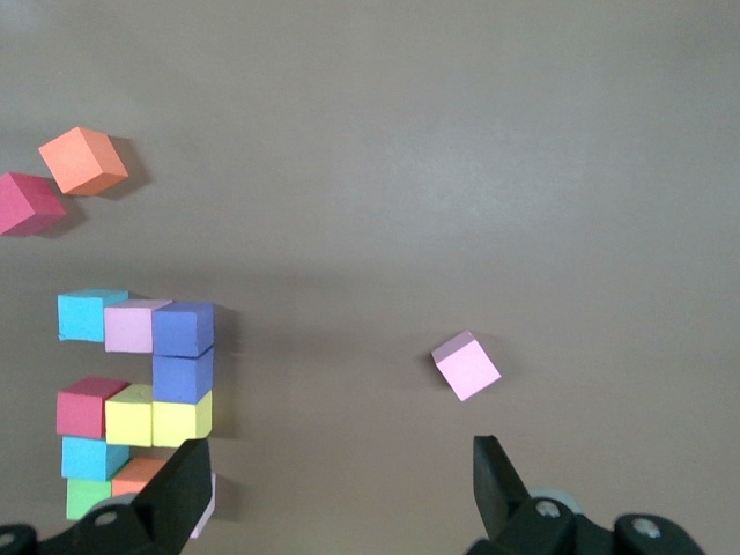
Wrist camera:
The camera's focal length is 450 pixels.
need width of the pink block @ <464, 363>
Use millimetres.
Something like 58 millimetres.
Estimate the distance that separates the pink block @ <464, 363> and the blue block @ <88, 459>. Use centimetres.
Looks like 51.8 centimetres.
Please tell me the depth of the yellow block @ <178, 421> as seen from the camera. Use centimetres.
Approximately 58.6 centimetres.
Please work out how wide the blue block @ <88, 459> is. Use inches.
Around 2.2 inches across.
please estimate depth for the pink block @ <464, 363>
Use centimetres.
Depth: 56.3 centimetres.
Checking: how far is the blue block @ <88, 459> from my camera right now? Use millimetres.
Maybe 597 millimetres.
